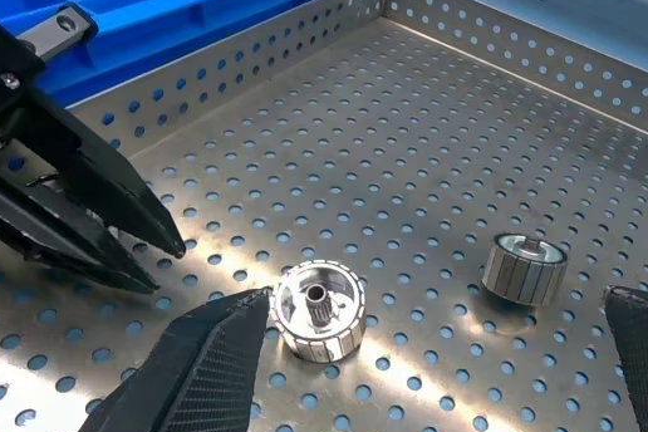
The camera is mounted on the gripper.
> Taking the camera as the origin, where is the metal roller? Express it as x, y, z in cm along x right, y down, z forward.
(6.5, 1.1, 22.2)
